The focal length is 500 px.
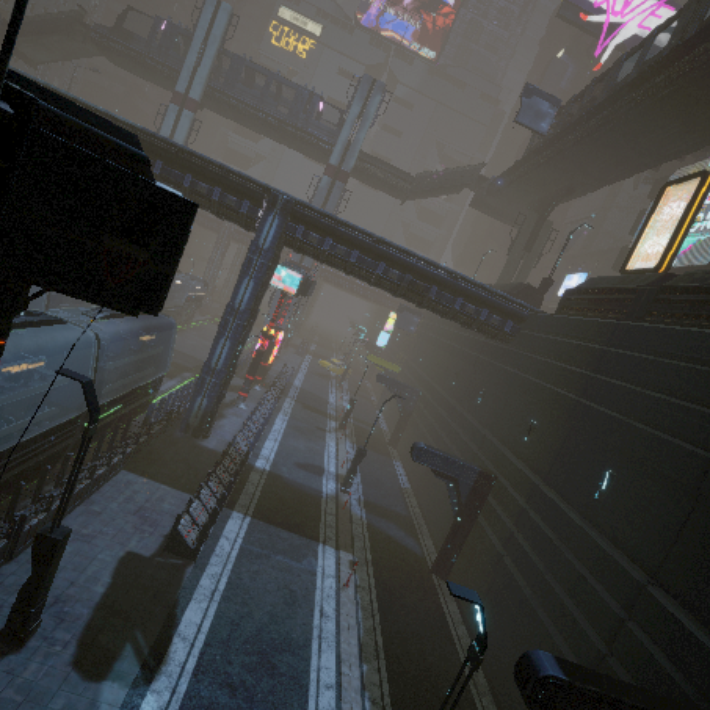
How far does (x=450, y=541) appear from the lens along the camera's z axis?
2030cm

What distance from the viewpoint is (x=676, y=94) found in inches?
900

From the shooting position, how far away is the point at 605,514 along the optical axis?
523 inches

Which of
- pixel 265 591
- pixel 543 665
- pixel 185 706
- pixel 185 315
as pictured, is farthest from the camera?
pixel 185 315

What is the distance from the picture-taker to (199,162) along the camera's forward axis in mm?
24625

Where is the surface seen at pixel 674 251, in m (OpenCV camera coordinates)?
(11.63, -3.72, 18.19)

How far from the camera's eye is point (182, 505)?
58.2 ft

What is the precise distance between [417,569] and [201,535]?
9707 millimetres

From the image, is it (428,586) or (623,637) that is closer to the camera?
(623,637)

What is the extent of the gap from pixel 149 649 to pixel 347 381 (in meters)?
49.2

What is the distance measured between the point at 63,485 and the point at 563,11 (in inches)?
2600

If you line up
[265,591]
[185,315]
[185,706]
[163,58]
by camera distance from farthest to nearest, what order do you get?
[185,315], [163,58], [265,591], [185,706]

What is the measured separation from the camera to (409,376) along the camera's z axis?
4436cm

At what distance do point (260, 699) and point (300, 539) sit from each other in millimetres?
7768

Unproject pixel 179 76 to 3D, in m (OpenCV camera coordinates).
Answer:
(-14.77, -23.49, 44.16)

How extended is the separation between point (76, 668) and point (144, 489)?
810 cm

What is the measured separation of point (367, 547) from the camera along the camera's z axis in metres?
20.4

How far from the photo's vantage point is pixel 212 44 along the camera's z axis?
4383 centimetres

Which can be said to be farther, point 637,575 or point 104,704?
point 637,575

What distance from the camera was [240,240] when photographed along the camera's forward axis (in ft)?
236

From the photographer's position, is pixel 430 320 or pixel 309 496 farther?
pixel 430 320

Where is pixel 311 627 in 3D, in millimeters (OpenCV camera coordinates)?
(-1250, 7885, 14085)

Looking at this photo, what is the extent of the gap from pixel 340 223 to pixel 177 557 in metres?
16.0
